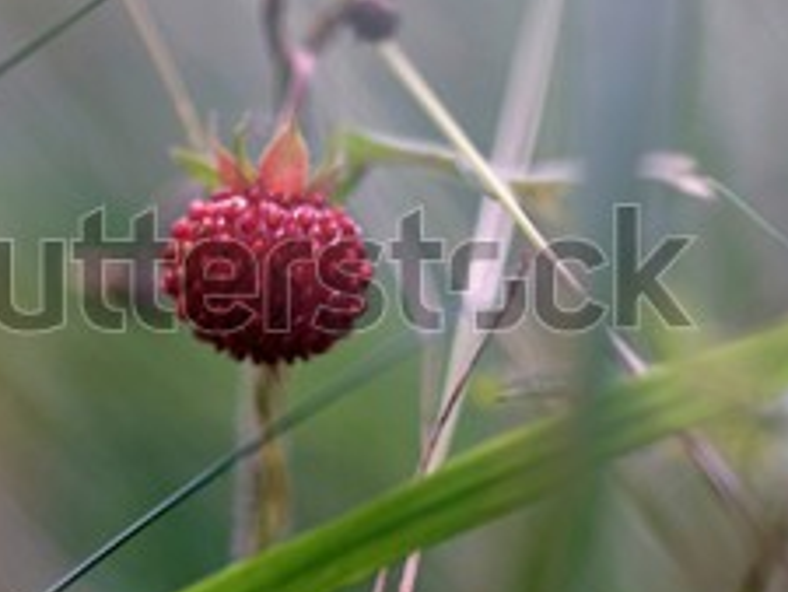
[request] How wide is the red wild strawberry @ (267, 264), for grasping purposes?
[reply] 12 millimeters
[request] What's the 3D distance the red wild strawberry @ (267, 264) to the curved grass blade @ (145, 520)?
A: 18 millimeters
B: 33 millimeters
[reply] A
